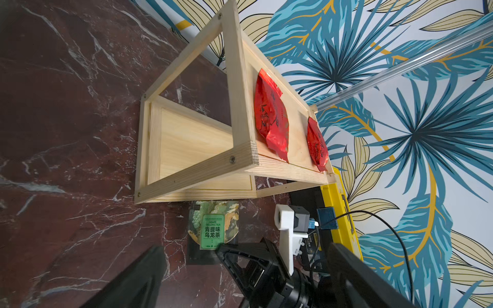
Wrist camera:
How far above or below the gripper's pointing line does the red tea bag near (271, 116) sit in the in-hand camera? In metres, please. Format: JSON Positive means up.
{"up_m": 0.037}

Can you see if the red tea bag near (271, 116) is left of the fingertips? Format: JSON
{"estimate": false}

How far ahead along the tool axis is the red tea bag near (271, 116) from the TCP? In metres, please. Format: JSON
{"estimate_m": 0.124}

